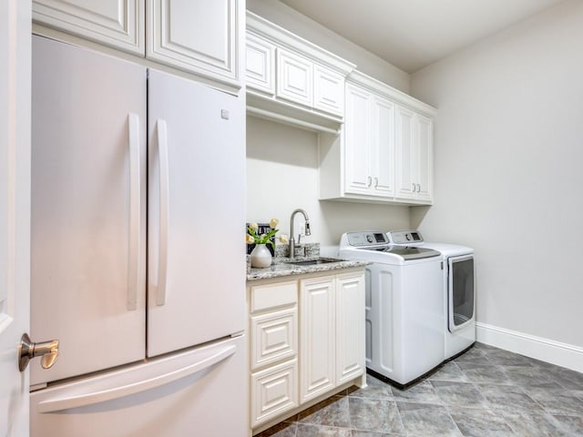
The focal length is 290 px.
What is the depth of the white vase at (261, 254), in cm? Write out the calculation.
Edge pixels: (260, 243), (260, 268)
Real size ~ 15.6 cm
Size in pixels = 268 - 243 = 25 px
Distance from the camera = focal length * real size / size in pixels = 290 * 15.6 / 25 = 181.0 cm
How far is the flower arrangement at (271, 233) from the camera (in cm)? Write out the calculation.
Edge pixels: (245, 239), (288, 237)
Real size ~ 28.3 cm
Size in pixels = sqrt((288 - 245)**2 + (239 - 237)**2) = 43 px
Distance from the camera = focal length * real size / size in pixels = 290 * 28.3 / 43 = 190.9 cm
